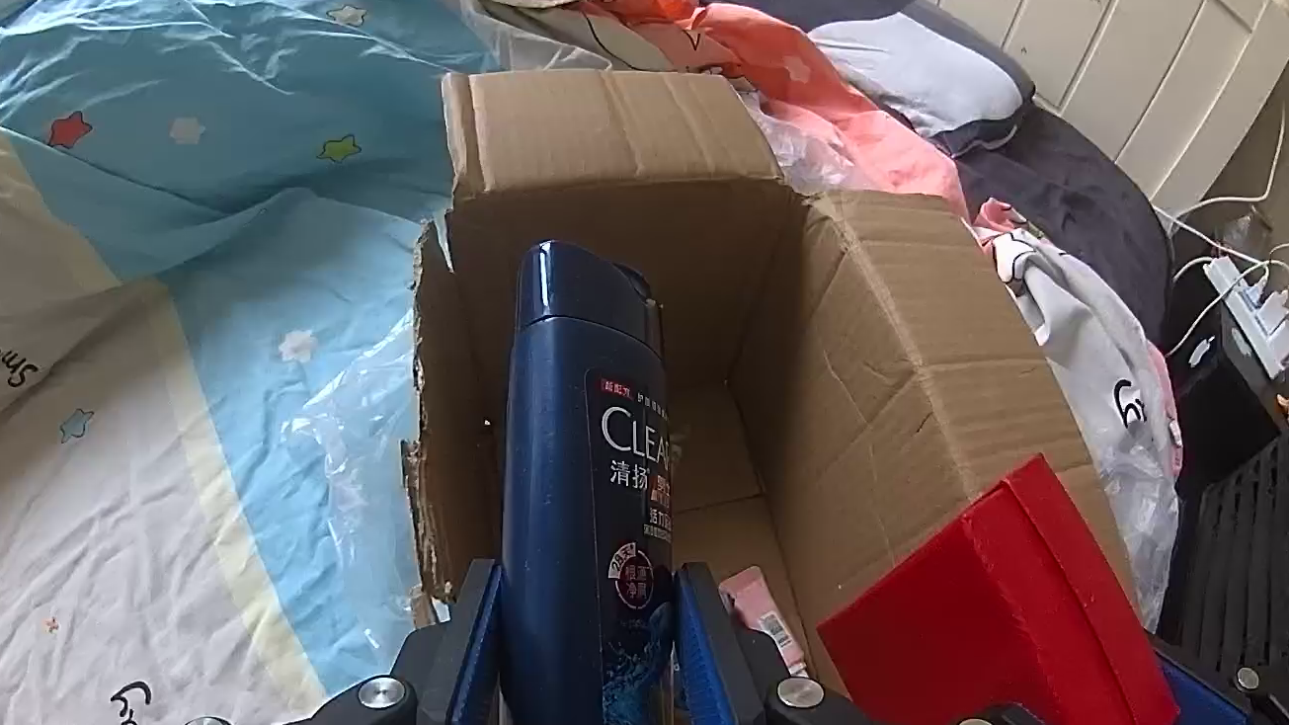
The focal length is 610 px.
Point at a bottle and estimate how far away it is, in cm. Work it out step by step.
Location: (586, 518)
Endpoints: (503, 585), (672, 588)
Apparent span = √((672 - 503)² + (588 - 585)²) = 169 px
Actual span ≈ 3.1 cm
Distance = focal length × actual span / apparent span = 610 × 3.1 / 169 = 11.2 cm
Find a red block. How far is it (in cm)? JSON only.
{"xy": [1007, 606], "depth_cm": 8.7}
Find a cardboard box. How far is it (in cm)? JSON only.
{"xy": [854, 366], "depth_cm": 23.5}
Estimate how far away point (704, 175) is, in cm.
23.9
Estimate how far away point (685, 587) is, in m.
0.110
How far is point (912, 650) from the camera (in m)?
0.115
